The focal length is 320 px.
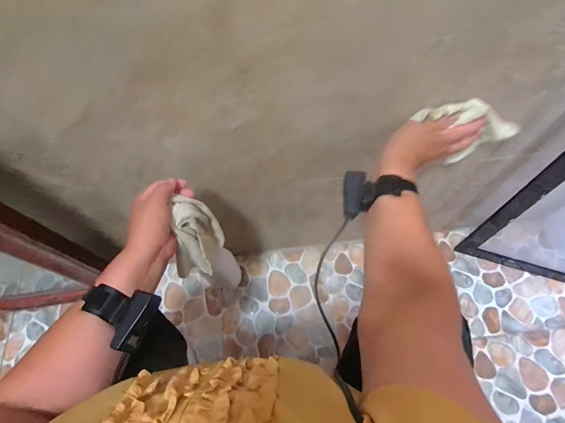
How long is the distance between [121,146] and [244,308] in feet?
1.905

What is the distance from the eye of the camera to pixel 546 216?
96.0 cm

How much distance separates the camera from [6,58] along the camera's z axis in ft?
1.187

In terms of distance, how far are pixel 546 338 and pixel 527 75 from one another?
0.750 m

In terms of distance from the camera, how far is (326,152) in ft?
1.864

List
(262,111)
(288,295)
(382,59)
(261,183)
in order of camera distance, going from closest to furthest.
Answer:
(382,59)
(262,111)
(261,183)
(288,295)

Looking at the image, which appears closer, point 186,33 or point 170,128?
point 186,33

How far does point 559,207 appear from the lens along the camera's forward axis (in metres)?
0.929

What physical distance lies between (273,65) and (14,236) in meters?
0.922

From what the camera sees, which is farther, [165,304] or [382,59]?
[165,304]

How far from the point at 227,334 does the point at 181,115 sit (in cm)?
65.1

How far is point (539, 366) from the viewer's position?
2.694 feet

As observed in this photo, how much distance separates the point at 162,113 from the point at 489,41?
0.432 m

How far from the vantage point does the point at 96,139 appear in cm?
48.9

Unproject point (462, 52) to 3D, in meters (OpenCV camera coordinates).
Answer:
(0.229, -0.202, 0.410)

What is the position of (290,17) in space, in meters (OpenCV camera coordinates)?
(0.009, -0.207, 0.344)

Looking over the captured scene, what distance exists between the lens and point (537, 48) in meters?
0.418

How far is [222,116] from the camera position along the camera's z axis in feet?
1.525

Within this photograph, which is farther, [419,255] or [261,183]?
[261,183]

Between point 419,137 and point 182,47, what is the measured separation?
340 millimetres

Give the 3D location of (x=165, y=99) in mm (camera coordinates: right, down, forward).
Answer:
(-155, -149, 431)

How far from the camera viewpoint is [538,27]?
15.34 inches

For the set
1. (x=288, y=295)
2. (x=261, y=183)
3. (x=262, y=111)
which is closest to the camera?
(x=262, y=111)
